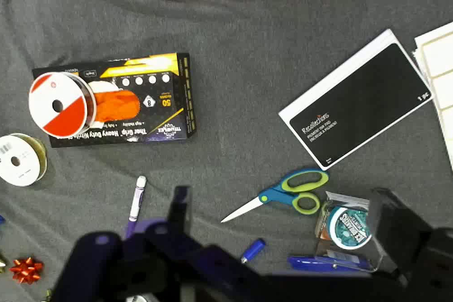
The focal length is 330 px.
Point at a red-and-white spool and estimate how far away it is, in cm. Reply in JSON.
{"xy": [62, 100], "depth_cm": 50.5}
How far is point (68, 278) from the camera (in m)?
0.090
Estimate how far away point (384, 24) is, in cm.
48.1
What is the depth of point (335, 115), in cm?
52.6
